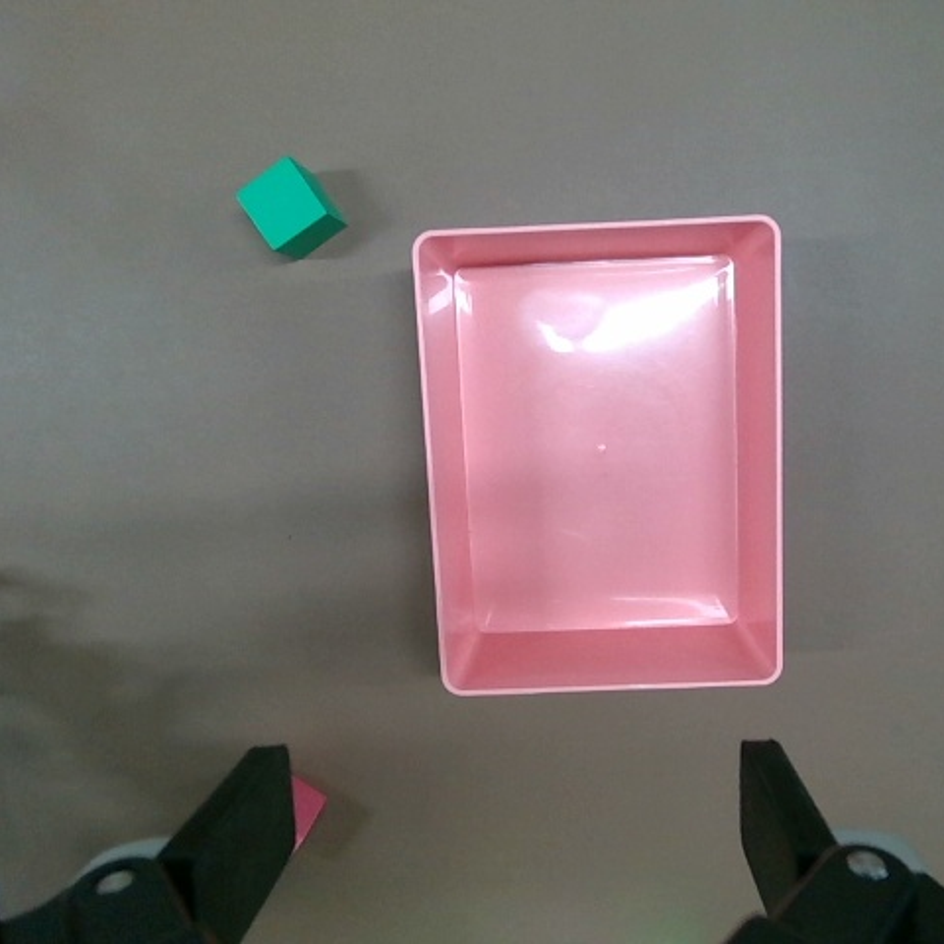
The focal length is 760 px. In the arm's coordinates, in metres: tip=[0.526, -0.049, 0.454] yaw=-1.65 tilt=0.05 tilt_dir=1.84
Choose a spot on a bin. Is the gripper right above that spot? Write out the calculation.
Bin: at (602, 659)
Where the gripper would land: (573, 474)
Gap right in the image ≈ 0.022 m
Gap up in the image ≈ -0.137 m
Image right, in the arm's axes = (cos(yaw), sin(yaw)) = (cos(-1.65), sin(-1.65)) = (-0.079, -0.997)
Image up, in the arm's axes = (-sin(yaw), cos(yaw)) = (0.997, -0.079)
Move = gap right * image right + gap up * image up = 0.022 * (-0.079, -0.997) + (-0.137) * (0.997, -0.079) = (-0.138, -0.011) m
Goal = tip + move = (0.526, -0.049) + (-0.138, -0.011) = (0.388, -0.060) m
Length of the move = sqrt((-0.138)^2 + (-0.011)^2) = 0.138 m
Lined up (within 0.02 m)? 0.138 >= 0.02, so no
